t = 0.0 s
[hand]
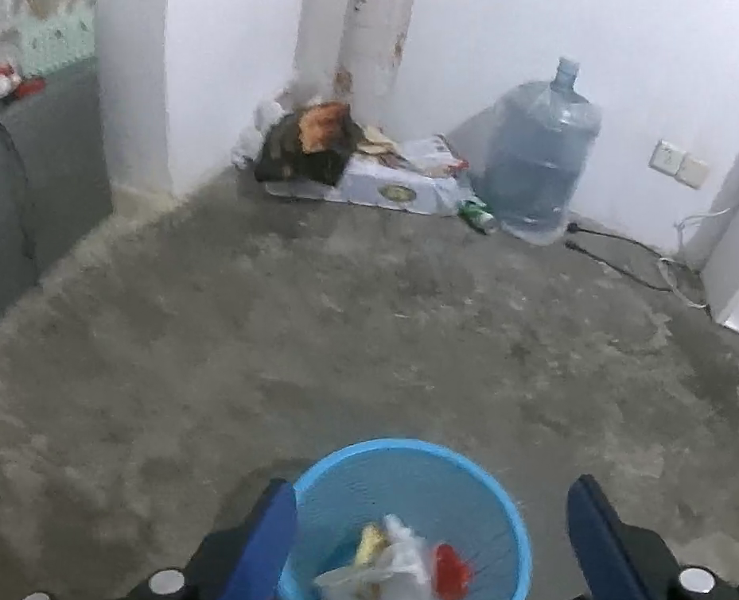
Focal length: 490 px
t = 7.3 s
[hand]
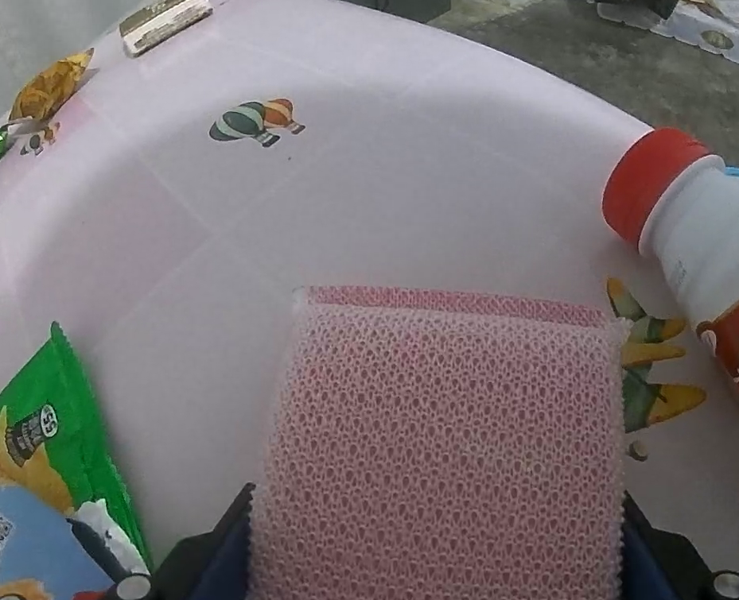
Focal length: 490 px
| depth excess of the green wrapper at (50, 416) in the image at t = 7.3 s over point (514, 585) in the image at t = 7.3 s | 0.069 metres |
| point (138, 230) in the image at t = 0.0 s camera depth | 1.108 metres |
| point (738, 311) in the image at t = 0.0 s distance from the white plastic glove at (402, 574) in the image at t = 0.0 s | 1.193 metres |
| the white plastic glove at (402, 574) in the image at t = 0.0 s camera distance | 0.464 metres |
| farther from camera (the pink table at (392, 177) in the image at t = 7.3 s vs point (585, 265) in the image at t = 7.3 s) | the pink table at (392, 177) in the image at t = 7.3 s |
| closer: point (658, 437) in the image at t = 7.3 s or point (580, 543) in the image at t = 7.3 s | point (580, 543) in the image at t = 7.3 s |
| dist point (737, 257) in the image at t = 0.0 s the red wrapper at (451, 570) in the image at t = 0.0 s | 1.179 metres |
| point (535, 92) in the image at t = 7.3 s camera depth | 0.200 metres |
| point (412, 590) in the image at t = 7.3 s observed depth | 0.081 metres |
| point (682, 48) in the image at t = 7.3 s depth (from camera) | 1.000 metres |
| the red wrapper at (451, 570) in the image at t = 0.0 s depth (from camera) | 0.500 metres |
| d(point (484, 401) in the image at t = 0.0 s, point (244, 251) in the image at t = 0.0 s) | 0.615 metres |
